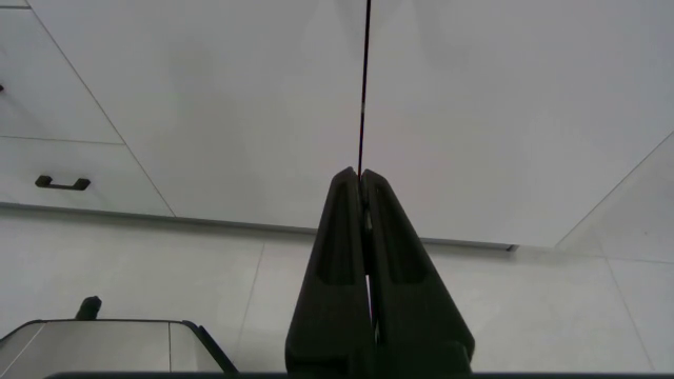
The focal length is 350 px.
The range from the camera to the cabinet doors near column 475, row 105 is 15.7 inches.
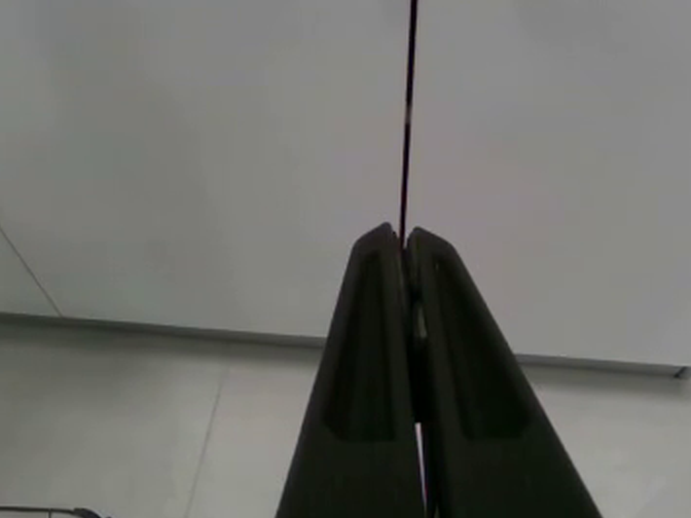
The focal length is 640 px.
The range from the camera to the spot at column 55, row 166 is 20.2 inches.
